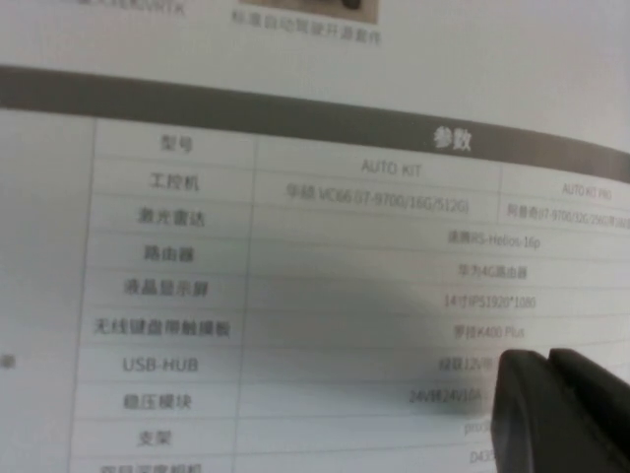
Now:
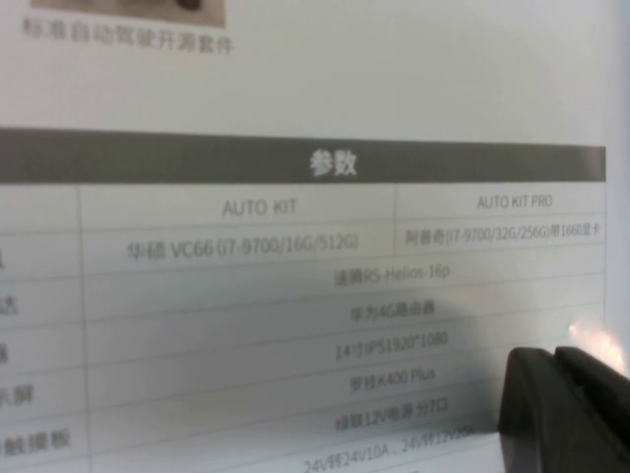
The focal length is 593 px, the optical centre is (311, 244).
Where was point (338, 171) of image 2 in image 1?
[456, 146]
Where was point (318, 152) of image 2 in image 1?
[441, 128]
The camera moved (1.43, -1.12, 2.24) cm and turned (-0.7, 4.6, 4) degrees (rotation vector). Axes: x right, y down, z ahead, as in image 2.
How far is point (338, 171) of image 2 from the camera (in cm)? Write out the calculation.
Same point in image 1: (456, 146)
Lens distortion: small
Corrected for the turn = (456, 146) rotated by (0.7, -4.6, -4) degrees = (399, 132)
Parallax in x = 399 - 338 = 61 px
Pixels from centre = 399 - 311 = 88 px
Depth = (focal length · move right - pixels from centre · move ahead) / parallax = (593 · 1.43 - 88 · 2.24) / 61 = (847.99 - 197.12) / 61 = 650.87 / 61 = 10.7 cm
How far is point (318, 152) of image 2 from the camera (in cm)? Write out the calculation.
Same point in image 1: (441, 128)
Lens distortion: small
Corrected for the turn = (441, 128) rotated by (0.7, -4.6, -4) degrees = (384, 115)
Parallax in x = 384 - 318 = 66 px
Pixels from centre = 384 - 311 = 73 px
Depth = (focal length · move right - pixels from centre · move ahead) / parallax = (593 · 1.43 - 73 · 2.24) / 66 = (847.99 - 163.52) / 66 = 684.47 / 66 = 10.4 cm
